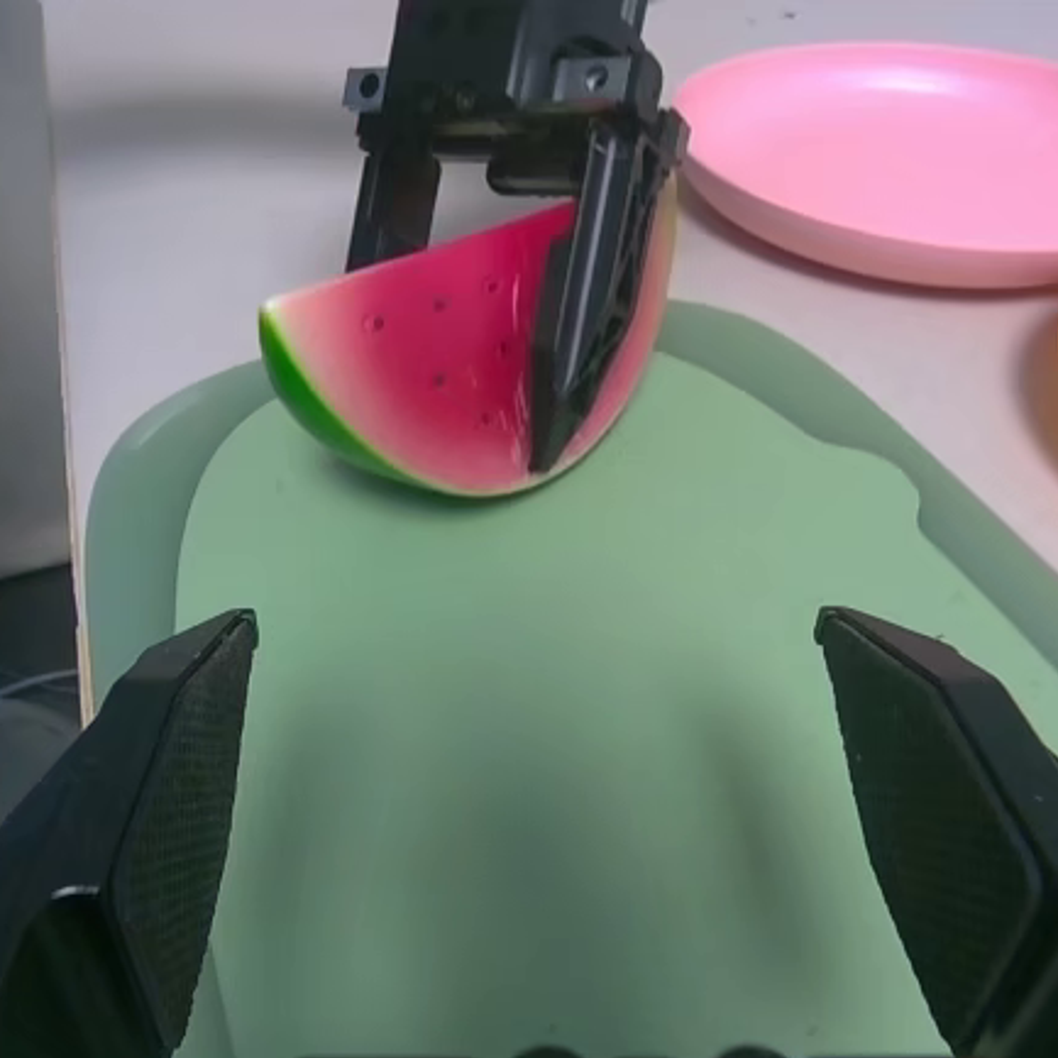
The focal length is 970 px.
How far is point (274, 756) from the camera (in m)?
0.201
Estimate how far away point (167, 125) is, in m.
0.446
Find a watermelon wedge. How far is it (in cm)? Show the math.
Location: (399, 355)
Opposite edges: (459, 241), (537, 482)
Span in the image = √((537 − 459)² + (482 − 241)²) = 253 px
True span ≈ 6.3 cm
Depth = focal length × true span ÷ span in the image = 970 × 6.3 ÷ 253 = 24.2 cm
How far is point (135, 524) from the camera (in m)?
0.250
